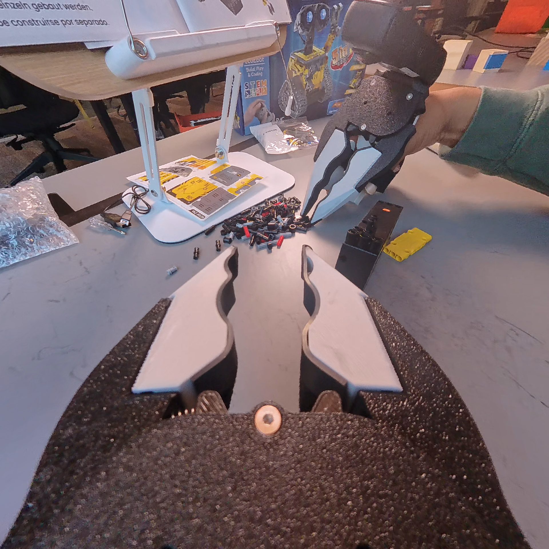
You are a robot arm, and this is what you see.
(1) Please verify whether the lens is less than 900 mm from the spot at 494,26. True or false?
Solution: False.
(2) Distance from the spot at 28,338 to the spot at 484,151? Answer in millimeters. Just the number.
Solution: 494
(3) I need the actual distance from the spot at 118,114 to the spot at 257,479, not the on-screen one. Answer in millimeters. Just the number.
Solution: 3589
(4) Depth of the spot at 484,151 minus depth of the spot at 379,30? Answer in millimeters. Just the number.
Solution: 104
(5) How much further from the lens than the spot at 257,479 is the spot at 28,338? Answer in millimeters. Just the number.
Solution: 153
(6) At what distance from the camera does the spot at 328,383 appear? Answer in millimeters. Just the number.
Solution: 69
